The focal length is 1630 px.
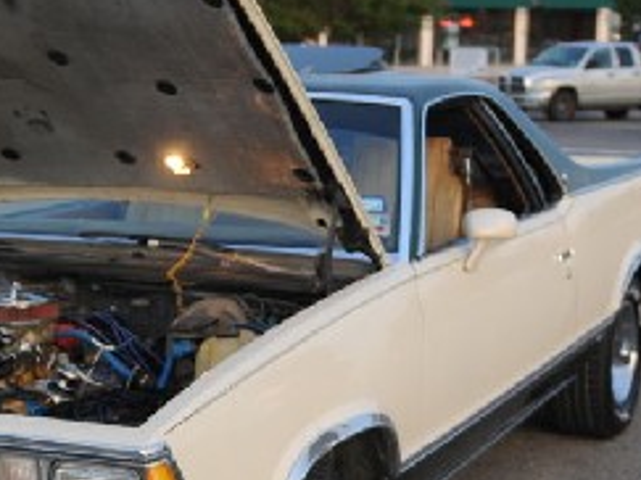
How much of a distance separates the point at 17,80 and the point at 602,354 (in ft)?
9.73

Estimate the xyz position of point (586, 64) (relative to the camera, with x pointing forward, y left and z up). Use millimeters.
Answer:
(32439, -5145, 3386)

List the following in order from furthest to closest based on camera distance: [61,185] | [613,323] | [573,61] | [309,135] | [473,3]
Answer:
1. [473,3]
2. [573,61]
3. [613,323]
4. [61,185]
5. [309,135]

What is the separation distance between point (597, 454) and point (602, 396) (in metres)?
0.24

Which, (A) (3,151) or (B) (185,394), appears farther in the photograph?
(A) (3,151)

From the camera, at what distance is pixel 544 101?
31.5m

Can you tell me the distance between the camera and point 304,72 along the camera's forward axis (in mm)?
5959

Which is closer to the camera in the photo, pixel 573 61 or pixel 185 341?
pixel 185 341

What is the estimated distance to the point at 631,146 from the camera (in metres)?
26.1

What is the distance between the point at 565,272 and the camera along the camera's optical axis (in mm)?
6072

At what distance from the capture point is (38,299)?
465cm

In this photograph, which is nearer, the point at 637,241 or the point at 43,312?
the point at 43,312

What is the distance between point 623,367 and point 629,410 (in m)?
0.19

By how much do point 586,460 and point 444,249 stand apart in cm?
190

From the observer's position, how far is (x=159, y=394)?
433 centimetres

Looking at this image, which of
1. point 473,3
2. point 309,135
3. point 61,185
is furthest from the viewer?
point 473,3

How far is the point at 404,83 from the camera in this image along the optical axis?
18.2 feet

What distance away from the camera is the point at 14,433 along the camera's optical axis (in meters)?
3.47

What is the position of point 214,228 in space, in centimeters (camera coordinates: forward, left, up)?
(518, 34, 4)

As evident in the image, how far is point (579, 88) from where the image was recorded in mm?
32078

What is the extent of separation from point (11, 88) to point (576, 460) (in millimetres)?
3010

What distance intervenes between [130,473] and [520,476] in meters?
3.18

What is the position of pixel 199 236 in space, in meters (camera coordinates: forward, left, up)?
(5.13, 0.38, 0.01)
